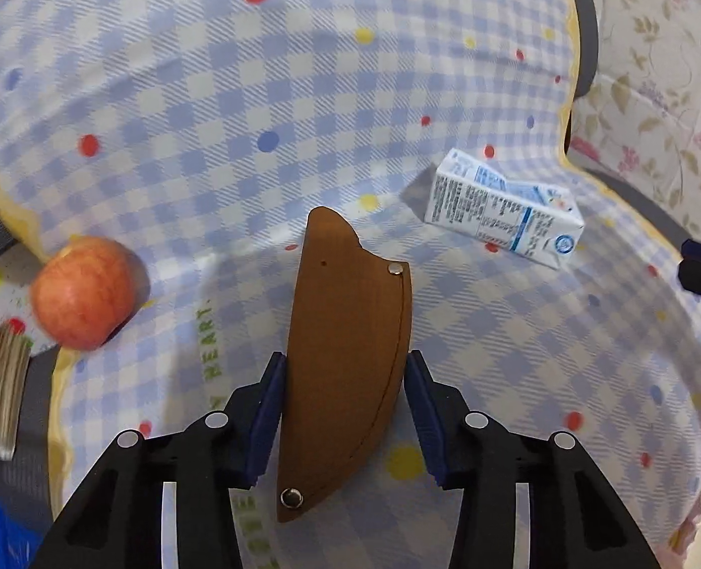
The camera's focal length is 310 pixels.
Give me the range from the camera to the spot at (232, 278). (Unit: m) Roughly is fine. 0.19 m
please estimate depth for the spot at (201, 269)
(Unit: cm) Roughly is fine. 20 cm
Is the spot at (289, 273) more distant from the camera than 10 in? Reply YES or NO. NO
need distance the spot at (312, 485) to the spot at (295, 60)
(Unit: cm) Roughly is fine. 21 cm
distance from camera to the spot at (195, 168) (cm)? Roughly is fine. 16 cm
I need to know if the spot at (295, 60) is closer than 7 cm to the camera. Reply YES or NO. NO
